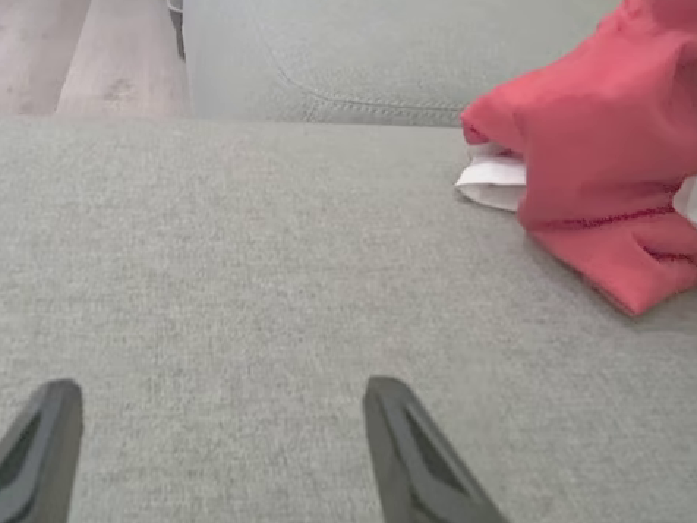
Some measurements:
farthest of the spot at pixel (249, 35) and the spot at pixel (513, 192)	the spot at pixel (249, 35)
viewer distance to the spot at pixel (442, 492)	8.2 cm
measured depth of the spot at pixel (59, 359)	18.2 cm
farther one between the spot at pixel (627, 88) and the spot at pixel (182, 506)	the spot at pixel (627, 88)
